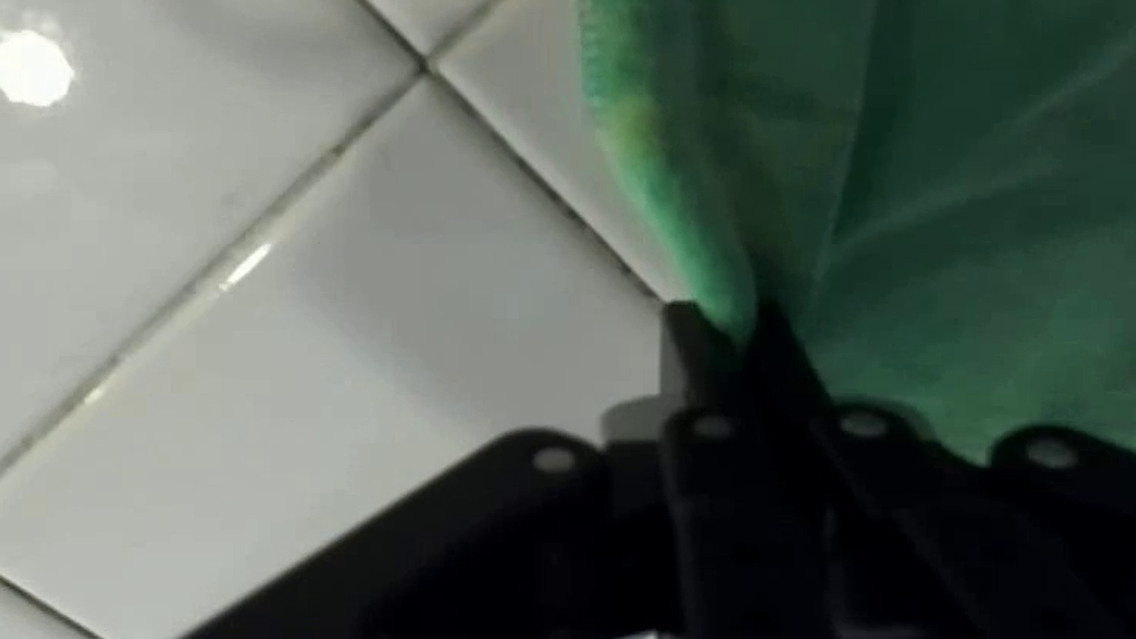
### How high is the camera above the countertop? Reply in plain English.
The camera is 0.168 metres above the countertop.

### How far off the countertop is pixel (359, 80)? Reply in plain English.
Relative to the countertop, the height of pixel (359, 80) is 0.000 metres.

